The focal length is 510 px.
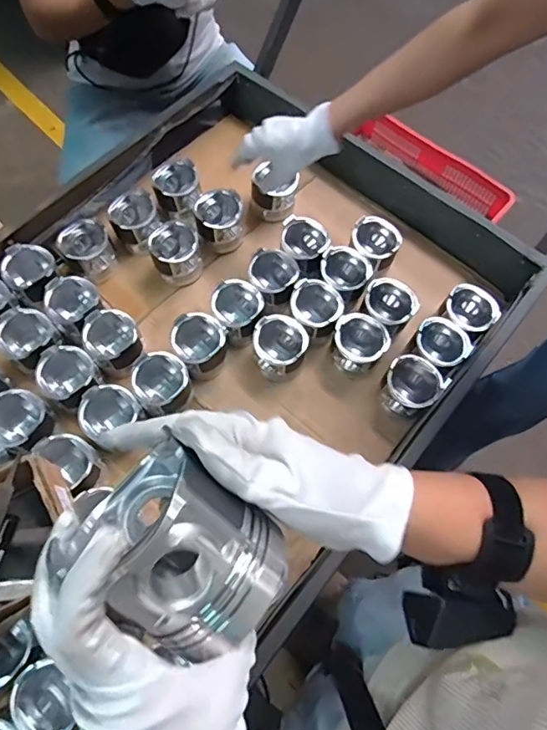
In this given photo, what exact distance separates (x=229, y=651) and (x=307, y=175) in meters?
0.92

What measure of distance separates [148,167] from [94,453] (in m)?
0.77

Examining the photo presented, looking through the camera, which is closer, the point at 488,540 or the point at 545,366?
the point at 488,540

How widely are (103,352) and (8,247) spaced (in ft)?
0.80

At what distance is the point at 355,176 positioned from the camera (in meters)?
1.00

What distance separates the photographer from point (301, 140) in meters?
0.68

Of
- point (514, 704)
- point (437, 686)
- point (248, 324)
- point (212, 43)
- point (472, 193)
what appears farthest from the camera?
point (472, 193)

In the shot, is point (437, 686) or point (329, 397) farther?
point (329, 397)

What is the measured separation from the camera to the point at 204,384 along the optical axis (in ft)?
2.67

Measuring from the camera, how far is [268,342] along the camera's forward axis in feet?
2.78

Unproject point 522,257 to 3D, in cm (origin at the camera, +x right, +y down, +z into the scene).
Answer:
(43.6, -18.9, 88.1)

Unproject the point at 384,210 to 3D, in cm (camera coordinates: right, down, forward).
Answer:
(22.2, -31.0, 100.8)

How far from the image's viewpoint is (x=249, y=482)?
9.91 inches

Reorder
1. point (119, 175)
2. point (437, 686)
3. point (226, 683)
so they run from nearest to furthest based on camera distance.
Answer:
point (226, 683), point (437, 686), point (119, 175)

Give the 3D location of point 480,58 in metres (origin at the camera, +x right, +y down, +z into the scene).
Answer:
(0.251, -0.372, 0.602)

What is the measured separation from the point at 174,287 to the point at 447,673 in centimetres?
72.1

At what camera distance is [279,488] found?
10.12 inches

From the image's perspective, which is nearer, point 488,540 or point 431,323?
point 488,540

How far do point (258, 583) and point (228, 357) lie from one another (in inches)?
23.04

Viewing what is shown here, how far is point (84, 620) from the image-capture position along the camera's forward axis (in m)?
0.21

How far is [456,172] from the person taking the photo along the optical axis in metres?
1.82

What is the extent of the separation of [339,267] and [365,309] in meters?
0.10

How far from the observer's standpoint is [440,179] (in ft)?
6.19
